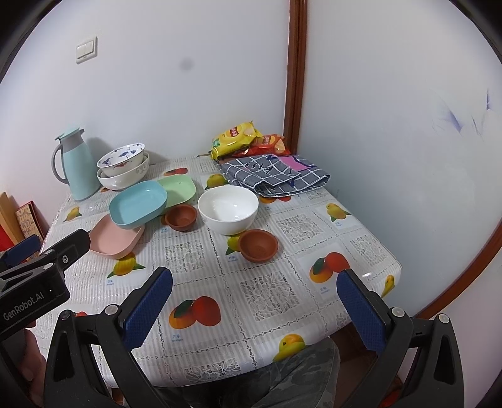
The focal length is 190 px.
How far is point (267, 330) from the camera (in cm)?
24.6
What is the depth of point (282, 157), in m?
0.597
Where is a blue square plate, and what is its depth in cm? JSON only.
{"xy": [138, 203], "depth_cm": 40.5}
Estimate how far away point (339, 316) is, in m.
0.259
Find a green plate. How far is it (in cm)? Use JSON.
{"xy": [180, 187], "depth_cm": 50.6}
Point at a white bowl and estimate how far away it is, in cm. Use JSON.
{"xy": [228, 208], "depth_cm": 43.2}
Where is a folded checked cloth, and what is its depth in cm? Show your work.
Location: (276, 176)
Opposite edges: (223, 175), (330, 175)
Size in the image = 330 - 223 = 107 px
True size ~ 30.3 cm
Distance from the camera = focal length * true size / size in the image = 190 * 30.3 / 107 = 53.8 cm
